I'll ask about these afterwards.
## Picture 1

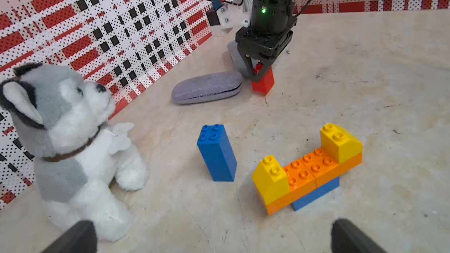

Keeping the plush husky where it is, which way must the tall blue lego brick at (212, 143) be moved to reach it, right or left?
Left
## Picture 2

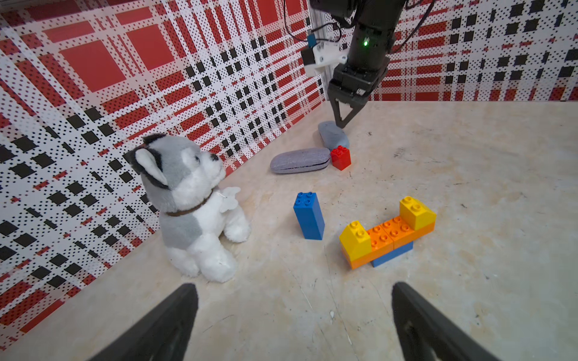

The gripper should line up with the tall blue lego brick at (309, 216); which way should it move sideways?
Right
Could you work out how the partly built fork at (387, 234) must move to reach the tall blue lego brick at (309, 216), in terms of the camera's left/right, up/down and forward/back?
105 millimetres to the left, then 17 millimetres up, then 41 millimetres forward
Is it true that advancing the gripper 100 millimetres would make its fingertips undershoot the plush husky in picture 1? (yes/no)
Yes
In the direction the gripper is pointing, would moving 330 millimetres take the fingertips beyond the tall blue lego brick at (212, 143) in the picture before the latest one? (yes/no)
Yes
